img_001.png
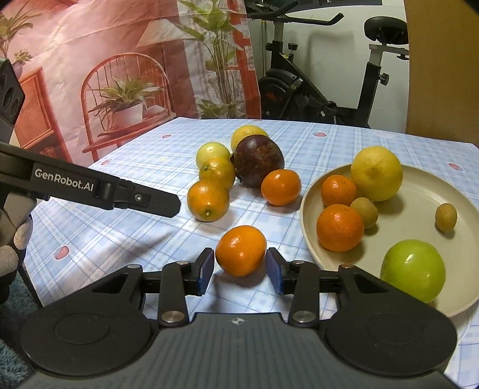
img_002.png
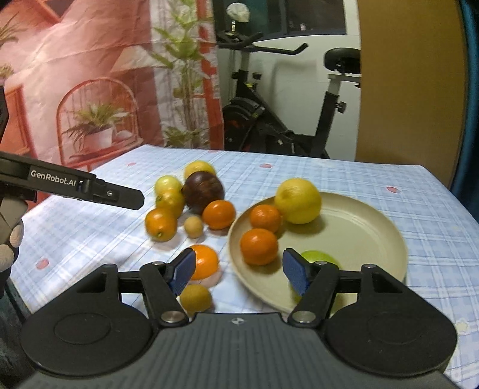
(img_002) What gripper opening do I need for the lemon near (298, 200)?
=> I'd say 5.1 centimeters.
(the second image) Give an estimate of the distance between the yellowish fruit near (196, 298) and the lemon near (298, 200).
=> approx 14.6 centimeters
